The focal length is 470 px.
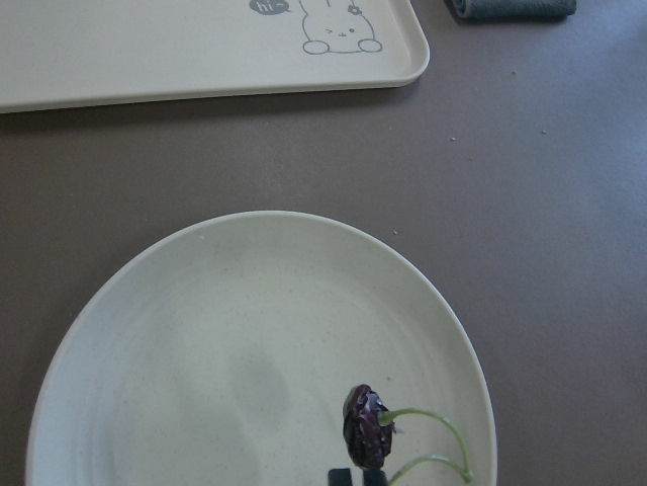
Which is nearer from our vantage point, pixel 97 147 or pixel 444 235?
pixel 97 147

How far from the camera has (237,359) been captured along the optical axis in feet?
0.756

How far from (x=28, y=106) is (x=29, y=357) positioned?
13.1 cm

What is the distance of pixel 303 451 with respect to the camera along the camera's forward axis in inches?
8.77

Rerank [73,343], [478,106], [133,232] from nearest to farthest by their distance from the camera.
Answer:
[73,343] → [133,232] → [478,106]

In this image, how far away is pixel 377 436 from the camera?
0.159 m

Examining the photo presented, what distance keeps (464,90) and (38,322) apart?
0.307 m

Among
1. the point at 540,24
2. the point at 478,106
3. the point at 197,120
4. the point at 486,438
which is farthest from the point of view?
the point at 540,24

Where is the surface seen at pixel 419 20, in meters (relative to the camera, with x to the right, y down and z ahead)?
(0.073, -0.173, 0.362)

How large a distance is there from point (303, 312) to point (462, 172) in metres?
0.150

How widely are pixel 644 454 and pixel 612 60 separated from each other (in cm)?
31.9

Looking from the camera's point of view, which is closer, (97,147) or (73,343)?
(73,343)

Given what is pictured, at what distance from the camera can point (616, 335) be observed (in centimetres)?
29.6

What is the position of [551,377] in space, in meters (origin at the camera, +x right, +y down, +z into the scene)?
(0.132, 0.076, 0.273)

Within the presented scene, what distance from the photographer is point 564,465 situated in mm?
255

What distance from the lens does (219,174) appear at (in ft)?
0.886

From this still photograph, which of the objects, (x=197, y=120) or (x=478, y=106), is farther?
(x=478, y=106)

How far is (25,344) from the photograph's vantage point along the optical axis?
0.698 ft

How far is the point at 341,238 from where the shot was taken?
0.807 feet

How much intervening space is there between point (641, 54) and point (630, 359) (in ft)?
0.957

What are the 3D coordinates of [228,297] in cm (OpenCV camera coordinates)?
(-4.8, 2.6, 23.9)

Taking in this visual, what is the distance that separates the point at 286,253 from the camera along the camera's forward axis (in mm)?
245

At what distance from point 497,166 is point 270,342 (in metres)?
0.201
